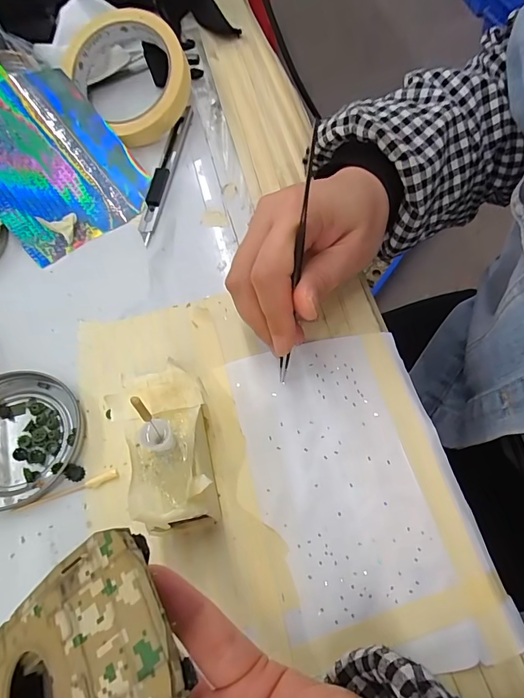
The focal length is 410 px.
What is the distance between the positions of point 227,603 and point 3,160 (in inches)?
13.12

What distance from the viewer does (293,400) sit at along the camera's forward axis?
0.240 meters

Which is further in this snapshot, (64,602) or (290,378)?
(290,378)

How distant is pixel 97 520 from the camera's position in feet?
0.733

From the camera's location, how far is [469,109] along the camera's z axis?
0.953 ft

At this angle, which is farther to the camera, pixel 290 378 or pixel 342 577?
pixel 290 378

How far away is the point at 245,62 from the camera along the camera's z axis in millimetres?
376

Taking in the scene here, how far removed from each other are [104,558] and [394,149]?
0.828 feet

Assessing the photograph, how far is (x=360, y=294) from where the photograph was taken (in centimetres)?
27.0

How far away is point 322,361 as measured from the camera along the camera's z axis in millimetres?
250

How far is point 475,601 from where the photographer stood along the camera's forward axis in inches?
7.07

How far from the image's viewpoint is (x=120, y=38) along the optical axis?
36.5 centimetres

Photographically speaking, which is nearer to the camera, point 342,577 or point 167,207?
point 342,577

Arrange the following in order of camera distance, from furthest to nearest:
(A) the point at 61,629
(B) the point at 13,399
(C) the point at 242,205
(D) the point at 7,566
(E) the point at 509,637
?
(C) the point at 242,205 > (B) the point at 13,399 > (D) the point at 7,566 > (E) the point at 509,637 > (A) the point at 61,629

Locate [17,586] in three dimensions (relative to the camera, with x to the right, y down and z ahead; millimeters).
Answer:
(-123, 125, 211)

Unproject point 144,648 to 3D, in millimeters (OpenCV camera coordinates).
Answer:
(-27, 73, 94)

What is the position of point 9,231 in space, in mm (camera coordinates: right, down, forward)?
(-170, -76, 314)

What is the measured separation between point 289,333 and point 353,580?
0.433 ft

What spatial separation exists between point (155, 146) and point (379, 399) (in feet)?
0.884

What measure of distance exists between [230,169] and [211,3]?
18.4cm

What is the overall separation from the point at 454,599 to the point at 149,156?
37.3 centimetres

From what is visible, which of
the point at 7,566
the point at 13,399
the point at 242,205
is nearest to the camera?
the point at 7,566

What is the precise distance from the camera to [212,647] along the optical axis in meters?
0.127
